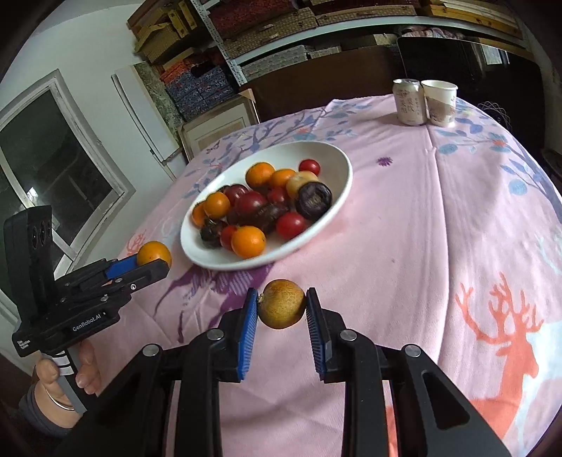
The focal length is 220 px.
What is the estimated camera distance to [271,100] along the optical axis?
1.06 metres

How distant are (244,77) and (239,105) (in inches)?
7.81

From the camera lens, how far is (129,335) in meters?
0.24

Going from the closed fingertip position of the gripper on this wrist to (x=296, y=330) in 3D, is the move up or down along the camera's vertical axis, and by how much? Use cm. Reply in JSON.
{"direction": "down", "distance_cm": 4.2}

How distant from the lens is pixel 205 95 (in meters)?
1.20

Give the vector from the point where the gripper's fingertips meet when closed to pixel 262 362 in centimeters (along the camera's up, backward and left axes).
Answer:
(-7.0, -3.7, 1.9)

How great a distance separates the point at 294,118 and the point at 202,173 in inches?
11.49

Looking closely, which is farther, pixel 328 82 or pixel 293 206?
pixel 328 82

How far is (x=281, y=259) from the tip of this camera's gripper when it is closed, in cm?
10.5

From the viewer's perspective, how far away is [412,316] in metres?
0.14

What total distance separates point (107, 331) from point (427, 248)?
0.49m

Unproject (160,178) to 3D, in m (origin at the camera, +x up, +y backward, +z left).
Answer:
(0.430, -1.313, 0.864)

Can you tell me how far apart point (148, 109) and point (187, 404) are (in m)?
1.71

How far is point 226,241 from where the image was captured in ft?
0.82

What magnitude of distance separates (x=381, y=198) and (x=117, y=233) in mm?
1373

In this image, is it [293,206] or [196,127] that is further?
[196,127]

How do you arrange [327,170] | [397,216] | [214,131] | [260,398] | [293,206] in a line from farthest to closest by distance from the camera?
[214,131], [327,170], [293,206], [397,216], [260,398]

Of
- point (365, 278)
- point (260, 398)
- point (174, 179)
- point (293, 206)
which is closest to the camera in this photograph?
point (260, 398)

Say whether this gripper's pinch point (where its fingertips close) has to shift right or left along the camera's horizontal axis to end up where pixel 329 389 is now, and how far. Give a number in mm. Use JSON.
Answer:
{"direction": "right", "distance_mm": 33}

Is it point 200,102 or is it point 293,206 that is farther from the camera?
point 200,102

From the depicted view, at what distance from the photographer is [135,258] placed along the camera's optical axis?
183 mm

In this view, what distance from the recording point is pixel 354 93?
890 mm

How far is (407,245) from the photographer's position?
18.4 centimetres

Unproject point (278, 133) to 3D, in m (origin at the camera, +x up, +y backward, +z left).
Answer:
(0.273, -0.512, 0.010)

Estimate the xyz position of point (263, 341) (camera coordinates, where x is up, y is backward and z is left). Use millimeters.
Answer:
(-91, -180, 17)

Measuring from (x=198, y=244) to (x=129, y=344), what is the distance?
19.3 centimetres

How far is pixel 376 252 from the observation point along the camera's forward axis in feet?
0.64
